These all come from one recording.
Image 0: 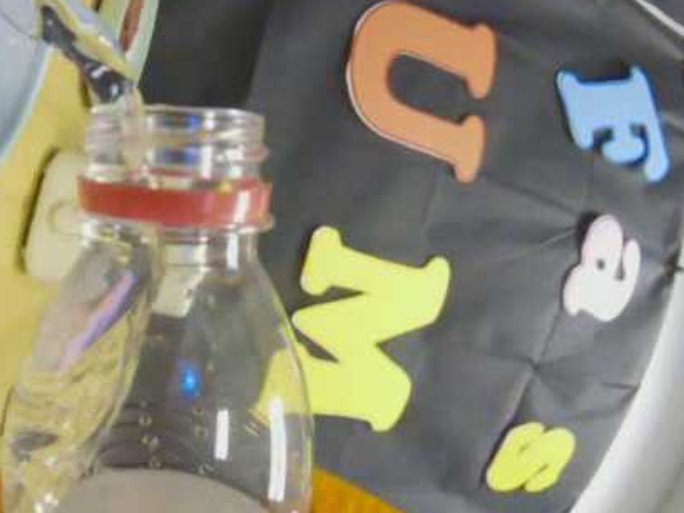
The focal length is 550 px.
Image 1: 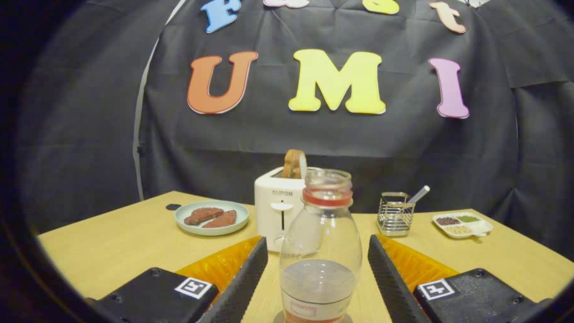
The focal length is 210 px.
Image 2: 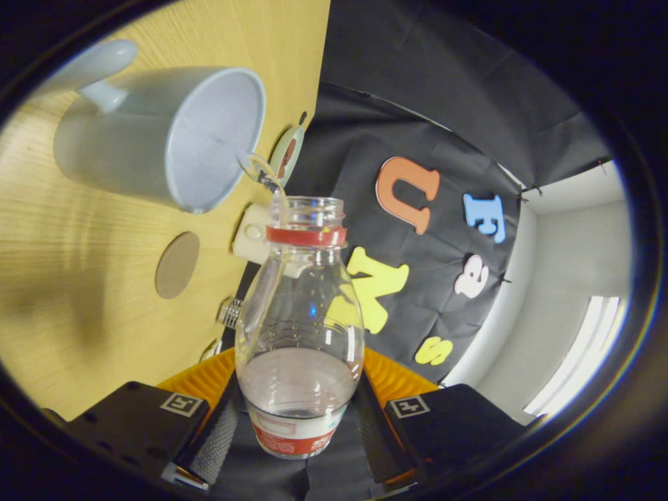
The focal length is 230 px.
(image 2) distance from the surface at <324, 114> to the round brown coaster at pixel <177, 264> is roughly 0.904m
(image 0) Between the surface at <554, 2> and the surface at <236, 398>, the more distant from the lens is the surface at <554, 2>.
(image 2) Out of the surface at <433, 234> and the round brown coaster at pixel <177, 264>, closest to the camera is the round brown coaster at pixel <177, 264>.
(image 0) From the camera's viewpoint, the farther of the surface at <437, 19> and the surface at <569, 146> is the surface at <569, 146>.
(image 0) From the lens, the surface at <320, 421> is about 0.926m away.
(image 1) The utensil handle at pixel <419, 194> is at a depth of 0.385m.
